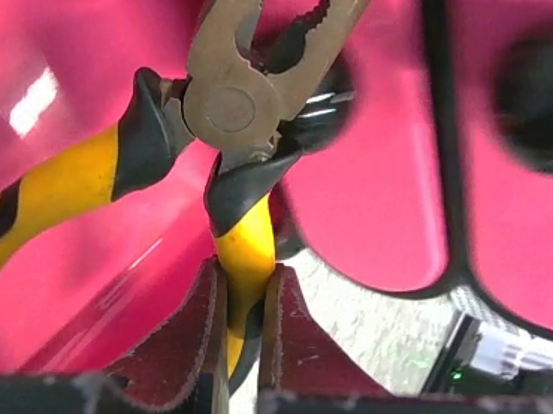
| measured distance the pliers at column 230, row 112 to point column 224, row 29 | 1.5 cm |
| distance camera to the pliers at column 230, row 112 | 10.8 cm |
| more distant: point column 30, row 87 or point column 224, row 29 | point column 30, row 87 |
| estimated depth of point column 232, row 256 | 12.2 cm |
